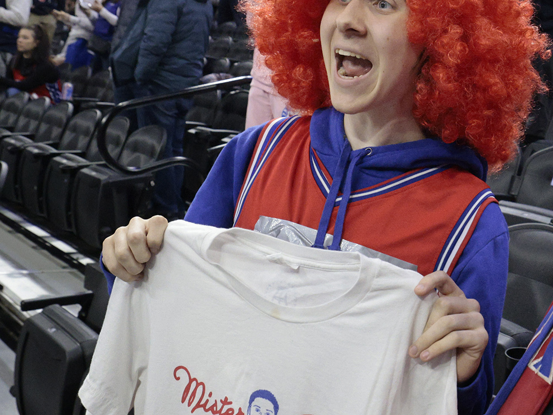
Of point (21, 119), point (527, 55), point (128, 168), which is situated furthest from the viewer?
point (21, 119)

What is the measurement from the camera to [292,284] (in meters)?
1.24

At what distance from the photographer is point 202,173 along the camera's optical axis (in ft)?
15.7

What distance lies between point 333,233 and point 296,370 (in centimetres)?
23

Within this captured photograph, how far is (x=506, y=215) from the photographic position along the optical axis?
10.9 feet

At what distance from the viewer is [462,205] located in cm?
127

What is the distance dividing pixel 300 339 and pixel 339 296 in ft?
0.30

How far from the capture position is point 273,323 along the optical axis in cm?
125

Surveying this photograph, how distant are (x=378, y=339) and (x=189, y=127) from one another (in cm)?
472

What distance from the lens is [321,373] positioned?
47.0 inches

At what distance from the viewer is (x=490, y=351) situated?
47.6 inches

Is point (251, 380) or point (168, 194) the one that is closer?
point (251, 380)

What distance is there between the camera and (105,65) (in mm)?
8655

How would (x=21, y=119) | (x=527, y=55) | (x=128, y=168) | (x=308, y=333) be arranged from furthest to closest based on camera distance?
1. (x=21, y=119)
2. (x=128, y=168)
3. (x=527, y=55)
4. (x=308, y=333)

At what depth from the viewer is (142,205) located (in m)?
4.81

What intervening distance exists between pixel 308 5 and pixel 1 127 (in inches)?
248

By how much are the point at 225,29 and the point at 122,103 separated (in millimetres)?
6204

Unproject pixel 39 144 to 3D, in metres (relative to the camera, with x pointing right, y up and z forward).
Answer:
(-1.62, 0.45, 5.88)

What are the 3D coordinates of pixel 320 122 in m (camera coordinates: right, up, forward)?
(0.08, 0.15, 1.45)

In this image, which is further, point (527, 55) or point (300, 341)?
point (527, 55)

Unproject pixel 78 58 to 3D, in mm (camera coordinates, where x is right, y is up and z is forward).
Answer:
(-2038, 1580, 8724)

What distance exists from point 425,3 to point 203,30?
388 centimetres

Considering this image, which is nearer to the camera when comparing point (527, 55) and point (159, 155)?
point (527, 55)
